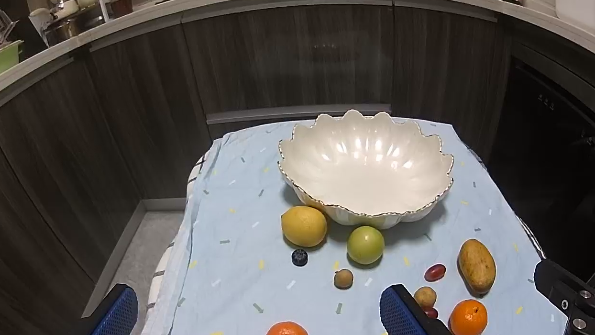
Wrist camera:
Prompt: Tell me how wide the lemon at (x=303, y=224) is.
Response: About 0.059 m.

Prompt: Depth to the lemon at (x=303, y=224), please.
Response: About 0.368 m.

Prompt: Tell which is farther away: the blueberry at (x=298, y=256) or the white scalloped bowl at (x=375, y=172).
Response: The white scalloped bowl.

